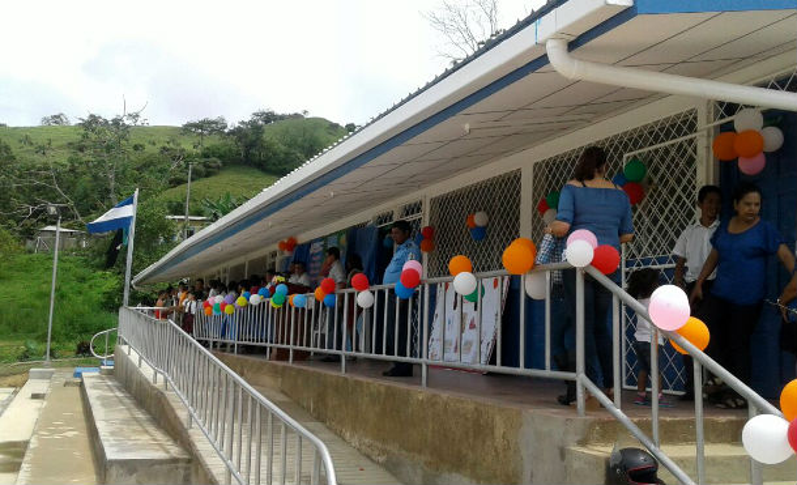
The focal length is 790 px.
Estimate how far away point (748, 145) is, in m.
4.91
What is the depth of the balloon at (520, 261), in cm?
444.1
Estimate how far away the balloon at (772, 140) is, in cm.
493.8
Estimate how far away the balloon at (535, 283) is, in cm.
453.5
